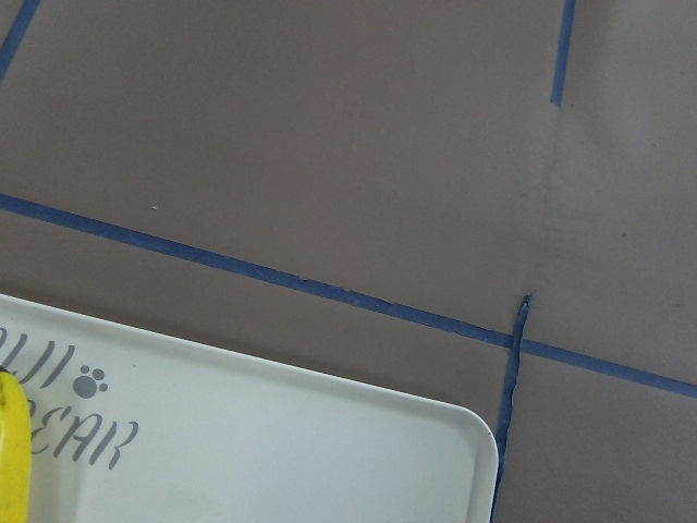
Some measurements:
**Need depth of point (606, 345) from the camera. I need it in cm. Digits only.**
39.1

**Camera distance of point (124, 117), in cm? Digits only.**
35.1

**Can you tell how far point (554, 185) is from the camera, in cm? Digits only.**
41.0

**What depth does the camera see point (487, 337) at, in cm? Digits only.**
37.3

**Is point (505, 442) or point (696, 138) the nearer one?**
point (505, 442)

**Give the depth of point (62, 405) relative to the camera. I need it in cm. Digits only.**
30.6

